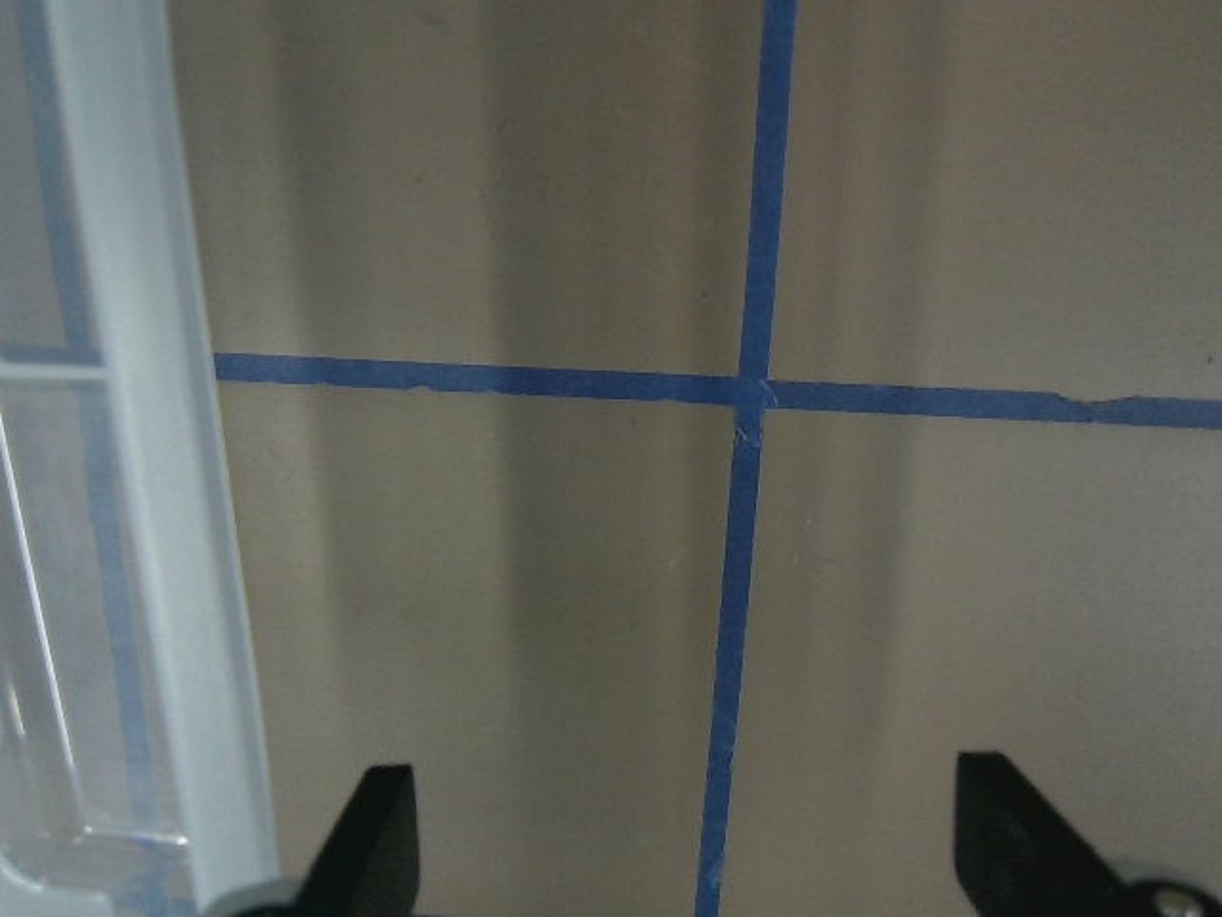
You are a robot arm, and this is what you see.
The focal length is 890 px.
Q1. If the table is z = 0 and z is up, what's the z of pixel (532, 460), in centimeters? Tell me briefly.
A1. Pixel (532, 460) is 0.0 cm above the table.

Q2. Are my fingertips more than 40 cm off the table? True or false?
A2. false

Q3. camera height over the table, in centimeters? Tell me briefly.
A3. The camera is 30.3 cm above the table.

